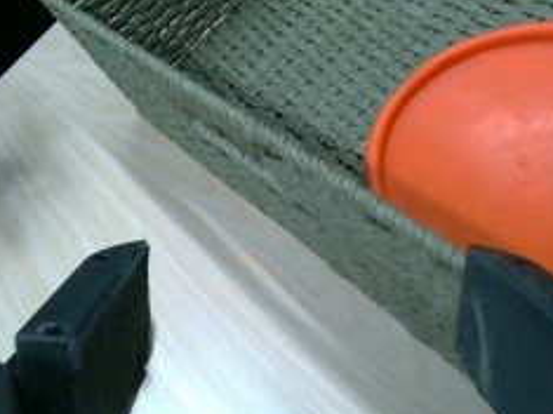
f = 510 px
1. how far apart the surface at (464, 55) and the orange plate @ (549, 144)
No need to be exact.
~68 mm
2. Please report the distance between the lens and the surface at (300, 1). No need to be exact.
~402 mm
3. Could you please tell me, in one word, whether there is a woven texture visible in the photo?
Yes
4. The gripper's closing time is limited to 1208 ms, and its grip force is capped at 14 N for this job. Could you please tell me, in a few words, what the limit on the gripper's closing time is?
It's 1208 ms.
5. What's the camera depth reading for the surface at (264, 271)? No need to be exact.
~298 mm
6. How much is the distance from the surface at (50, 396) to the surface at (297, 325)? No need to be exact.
~215 mm
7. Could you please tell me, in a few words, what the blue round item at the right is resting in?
It's orange, and it's in a woven basket.
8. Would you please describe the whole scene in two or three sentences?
A greyish-green woven basket or tray sits on a pale, wood-grained surface, with a smooth, round orange item inside it. Two dark gripper fingers reach into view from the lower left and lower right.
